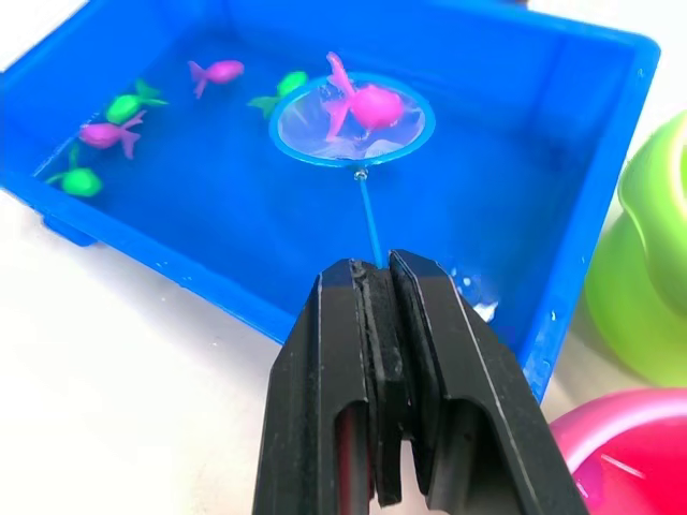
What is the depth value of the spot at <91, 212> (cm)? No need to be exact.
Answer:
19 cm
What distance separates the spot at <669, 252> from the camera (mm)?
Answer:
134 mm
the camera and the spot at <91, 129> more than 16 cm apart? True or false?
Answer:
true
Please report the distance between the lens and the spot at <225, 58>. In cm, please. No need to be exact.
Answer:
30 cm
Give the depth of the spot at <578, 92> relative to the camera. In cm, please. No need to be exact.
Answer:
22 cm
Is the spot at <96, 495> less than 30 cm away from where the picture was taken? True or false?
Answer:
true
